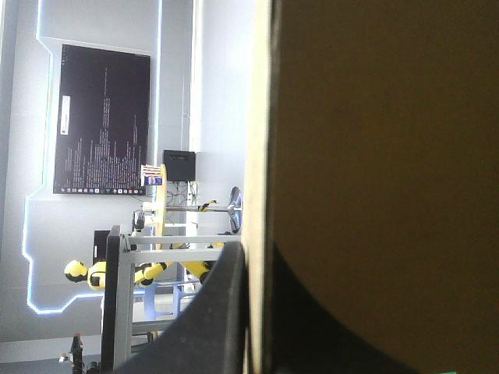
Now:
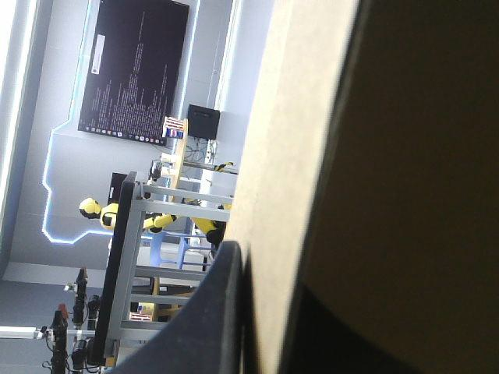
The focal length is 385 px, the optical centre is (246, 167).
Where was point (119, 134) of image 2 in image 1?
[96, 190]
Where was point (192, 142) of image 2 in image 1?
[171, 187]
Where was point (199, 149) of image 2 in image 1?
[179, 192]
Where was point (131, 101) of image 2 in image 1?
[104, 156]
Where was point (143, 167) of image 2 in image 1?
[125, 220]
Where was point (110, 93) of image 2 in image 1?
[82, 151]
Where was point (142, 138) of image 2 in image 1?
[120, 191]
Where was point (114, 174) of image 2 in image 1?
[96, 232]
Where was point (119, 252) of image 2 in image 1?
[113, 308]
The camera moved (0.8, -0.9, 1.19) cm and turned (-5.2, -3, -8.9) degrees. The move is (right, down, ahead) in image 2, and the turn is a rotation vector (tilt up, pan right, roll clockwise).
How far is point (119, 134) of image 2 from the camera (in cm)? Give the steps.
In image 1: (96, 190)
Lens distortion: small
Corrected for the turn = (96, 190) rotated by (5.2, 3, 8.9) degrees = (119, 134)
Disparity in x = 119 - 119 = 0 px, too small to triangulate
Depth by eye ≈ 581.7 cm
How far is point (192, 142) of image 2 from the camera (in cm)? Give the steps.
In image 1: (171, 187)
Lens distortion: small
Corrected for the turn = (171, 187) rotated by (5.2, 3, 8.9) degrees = (192, 142)
Disparity in x = 192 - 192 = 0 px, too small to triangulate
Depth by eye ≈ 574.3 cm
